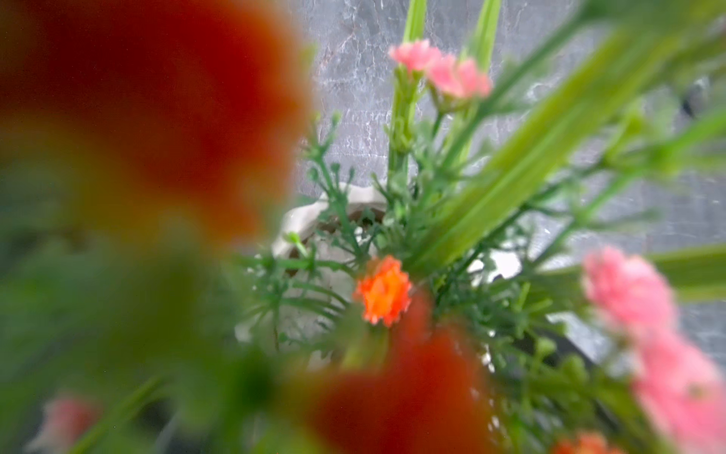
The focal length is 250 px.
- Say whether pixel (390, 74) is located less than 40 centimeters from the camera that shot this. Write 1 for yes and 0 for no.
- 1
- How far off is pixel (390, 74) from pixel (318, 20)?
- A string stretched from pixel (318, 20) to pixel (390, 74) would measure 9.5 centimeters.
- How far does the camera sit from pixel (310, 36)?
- Measured from the camera, pixel (310, 36) is 25.1 centimeters away.
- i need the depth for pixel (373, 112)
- Pixel (373, 112) has a depth from the camera of 22.8 centimeters.
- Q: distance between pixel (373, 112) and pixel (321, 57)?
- From pixel (373, 112) to pixel (321, 57) it is 7.6 centimeters.
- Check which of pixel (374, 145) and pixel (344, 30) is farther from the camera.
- In this photo, of pixel (374, 145) and pixel (344, 30), the more distant one is pixel (344, 30).
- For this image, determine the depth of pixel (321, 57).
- Relative to the camera, pixel (321, 57) sits at a depth of 24.4 centimeters.
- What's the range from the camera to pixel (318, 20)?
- The z-distance from the camera to pixel (318, 20) is 26.0 centimeters.
